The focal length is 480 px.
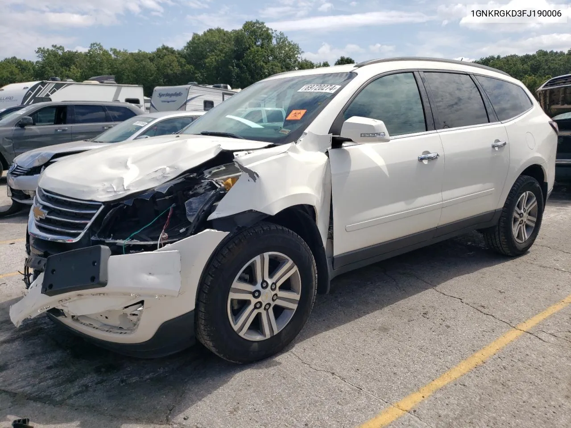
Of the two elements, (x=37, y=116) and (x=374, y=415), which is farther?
(x=37, y=116)

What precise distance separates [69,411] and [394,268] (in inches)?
126

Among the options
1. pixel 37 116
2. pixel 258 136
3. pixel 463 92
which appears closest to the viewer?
pixel 258 136

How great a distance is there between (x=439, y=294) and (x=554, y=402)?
1.54m

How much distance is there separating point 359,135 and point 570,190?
8232 millimetres

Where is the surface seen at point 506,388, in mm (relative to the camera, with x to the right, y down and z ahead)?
(1271, 1006, 2748)

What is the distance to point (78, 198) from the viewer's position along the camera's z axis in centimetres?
266

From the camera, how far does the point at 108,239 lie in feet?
8.47

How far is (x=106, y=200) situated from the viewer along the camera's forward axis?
101 inches

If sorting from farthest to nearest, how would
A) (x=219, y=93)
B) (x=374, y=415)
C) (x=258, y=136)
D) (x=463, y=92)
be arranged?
1. (x=219, y=93)
2. (x=463, y=92)
3. (x=258, y=136)
4. (x=374, y=415)

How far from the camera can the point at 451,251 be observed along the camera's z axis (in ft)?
17.5

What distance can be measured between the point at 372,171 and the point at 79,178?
1.93 meters

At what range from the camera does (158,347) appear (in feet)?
8.60

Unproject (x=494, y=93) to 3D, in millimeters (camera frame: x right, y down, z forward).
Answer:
(2058, -1182, 4688)

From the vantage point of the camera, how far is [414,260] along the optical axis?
500 centimetres

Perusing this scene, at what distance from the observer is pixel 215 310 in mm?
2645

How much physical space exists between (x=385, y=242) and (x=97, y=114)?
9.58 metres

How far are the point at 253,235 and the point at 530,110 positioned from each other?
371cm

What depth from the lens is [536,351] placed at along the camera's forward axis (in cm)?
316

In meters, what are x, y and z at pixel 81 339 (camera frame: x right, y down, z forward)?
(-1.39, 0.86, 3.26)

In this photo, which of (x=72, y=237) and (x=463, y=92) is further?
(x=463, y=92)

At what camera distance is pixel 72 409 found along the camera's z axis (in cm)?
252

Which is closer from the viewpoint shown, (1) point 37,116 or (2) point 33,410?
(2) point 33,410
